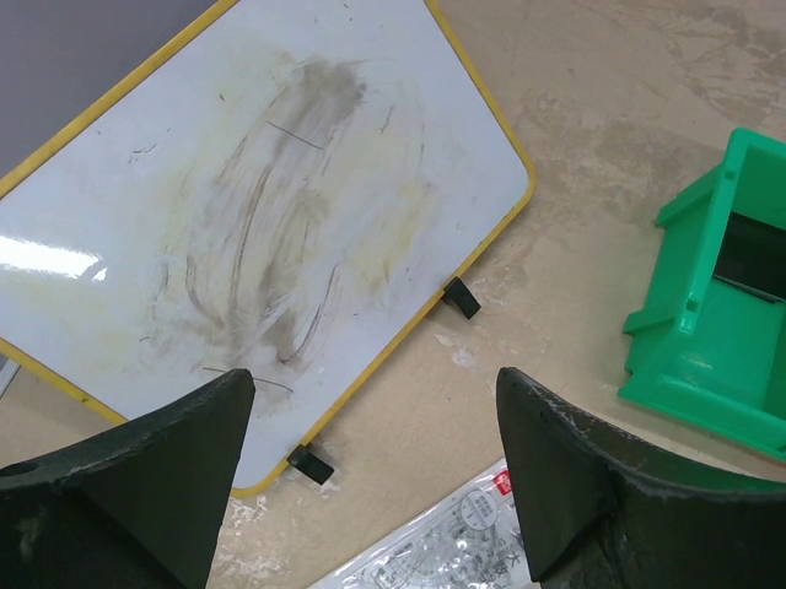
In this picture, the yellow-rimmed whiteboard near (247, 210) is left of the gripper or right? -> From what I can see, left.
